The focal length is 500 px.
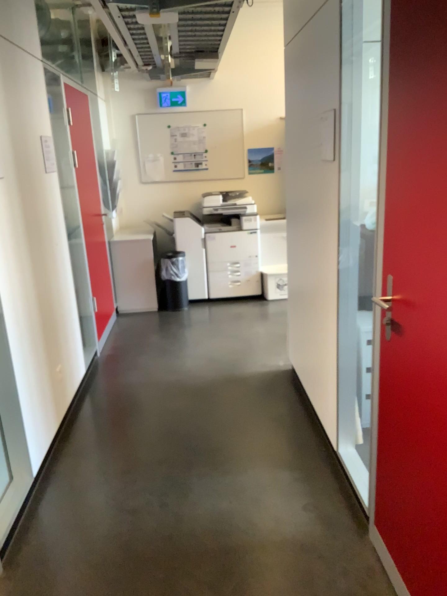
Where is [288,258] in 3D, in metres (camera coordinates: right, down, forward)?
(0.41, -0.20, 3.06)

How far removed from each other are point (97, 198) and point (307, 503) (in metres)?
3.16

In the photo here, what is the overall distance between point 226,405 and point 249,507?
96 cm

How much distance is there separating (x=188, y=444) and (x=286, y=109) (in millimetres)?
1901

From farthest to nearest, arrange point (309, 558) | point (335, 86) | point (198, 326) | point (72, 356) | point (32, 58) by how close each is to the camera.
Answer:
point (198, 326), point (72, 356), point (32, 58), point (335, 86), point (309, 558)

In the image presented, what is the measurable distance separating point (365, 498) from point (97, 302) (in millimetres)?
2771

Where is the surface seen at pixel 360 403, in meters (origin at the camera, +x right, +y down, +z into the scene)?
(0.59, 0.47, 2.12)

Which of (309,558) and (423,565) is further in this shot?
(309,558)

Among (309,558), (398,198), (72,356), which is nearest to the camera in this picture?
(398,198)

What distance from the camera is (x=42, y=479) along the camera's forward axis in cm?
253

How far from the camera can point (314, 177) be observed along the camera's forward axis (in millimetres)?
2697

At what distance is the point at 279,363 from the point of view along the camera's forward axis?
12.4ft

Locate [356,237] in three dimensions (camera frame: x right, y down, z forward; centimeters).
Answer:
(59, -24, 221)

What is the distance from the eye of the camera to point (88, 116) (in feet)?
14.4

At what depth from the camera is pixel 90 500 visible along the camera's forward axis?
2.36 metres

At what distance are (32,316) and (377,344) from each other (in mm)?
1680

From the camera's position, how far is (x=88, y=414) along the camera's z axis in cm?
315

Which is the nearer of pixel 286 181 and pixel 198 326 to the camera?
pixel 286 181

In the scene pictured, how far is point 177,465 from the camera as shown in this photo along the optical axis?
8.50 ft

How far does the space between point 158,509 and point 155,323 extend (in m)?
2.61

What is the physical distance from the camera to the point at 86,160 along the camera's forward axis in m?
4.18

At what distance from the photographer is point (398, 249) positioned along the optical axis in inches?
59.3

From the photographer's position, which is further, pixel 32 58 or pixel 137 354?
pixel 137 354
